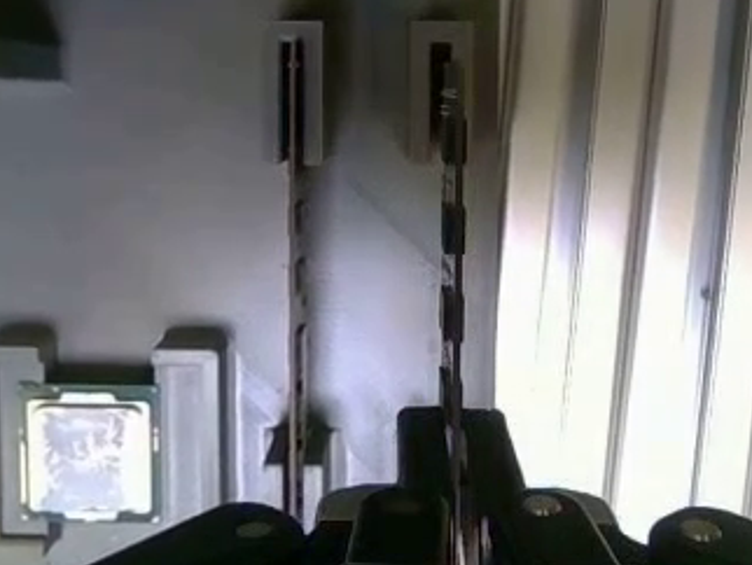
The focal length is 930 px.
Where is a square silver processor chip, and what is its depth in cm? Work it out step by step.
Pixel: (87, 435)
Edges: (24, 452), (157, 452)
Apparent size = 157 - 24 = 133 px
Actual size: about 3.5 cm
Depth = focal length * actual size / apparent size = 930 * 3.5 / 133 = 24.5 cm
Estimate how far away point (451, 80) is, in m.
0.226
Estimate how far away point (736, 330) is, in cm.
25.3
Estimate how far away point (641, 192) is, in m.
0.250
